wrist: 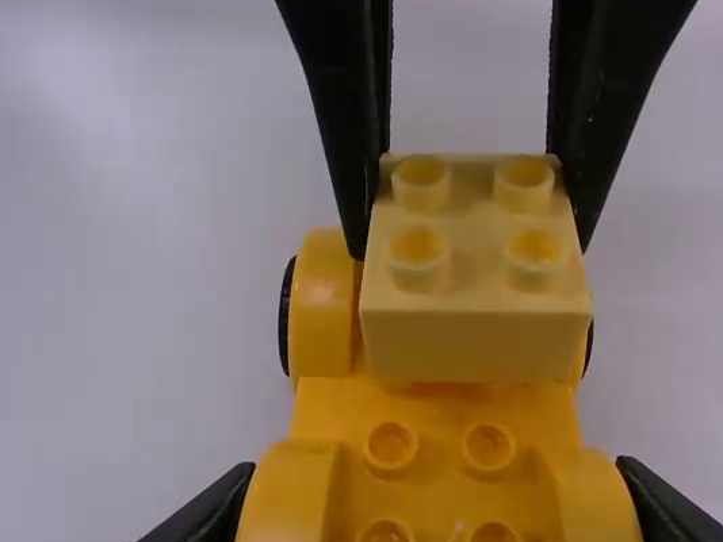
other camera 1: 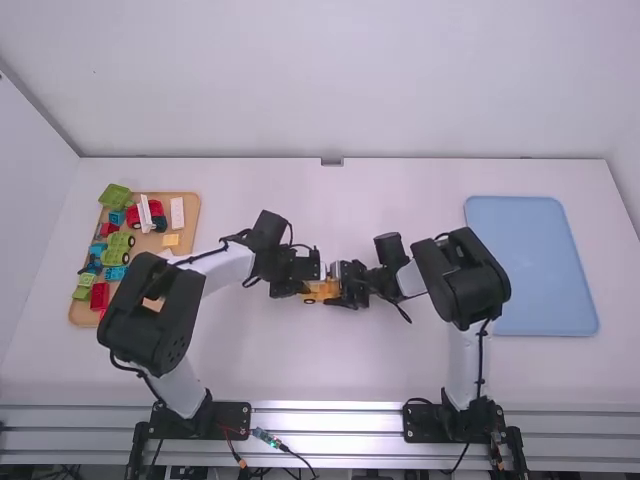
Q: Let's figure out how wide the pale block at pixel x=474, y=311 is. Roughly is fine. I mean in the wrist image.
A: 3 centimetres
